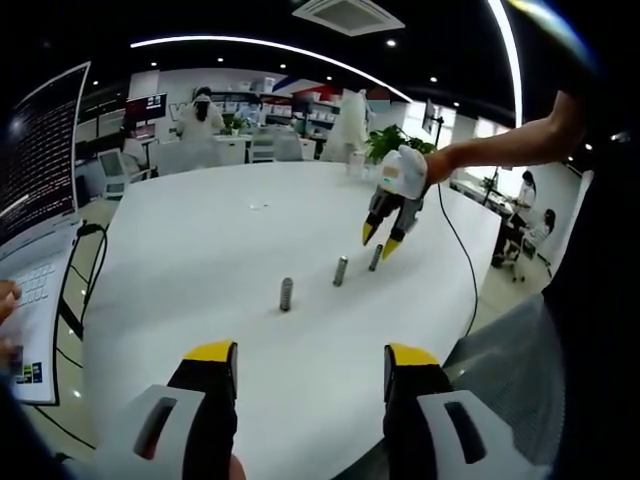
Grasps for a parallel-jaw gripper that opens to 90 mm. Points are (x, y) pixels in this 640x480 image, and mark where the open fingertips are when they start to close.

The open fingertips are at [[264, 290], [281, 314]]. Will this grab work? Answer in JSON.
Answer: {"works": false, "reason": "misses"}

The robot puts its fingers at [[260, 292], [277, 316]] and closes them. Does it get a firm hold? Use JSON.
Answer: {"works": false, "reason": "misses"}

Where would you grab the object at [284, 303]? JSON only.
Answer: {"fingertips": [[277, 291], [295, 301]]}

